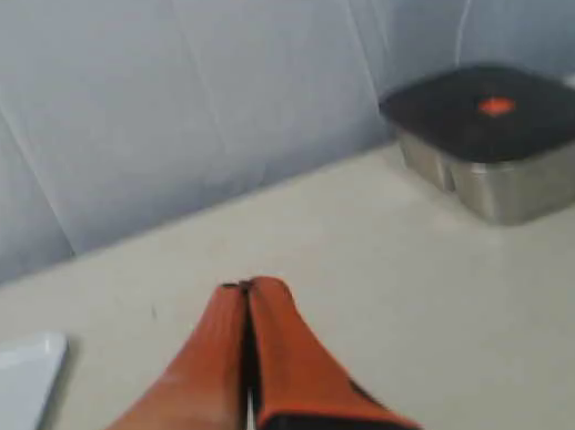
What lateral offset separates the dark lid at 497,137 from the gripper's fingertips?
=> Right 9.0 inches.
I'd like the distance from the camera to the dark lid at 497,137.
=> ~19.4 inches.
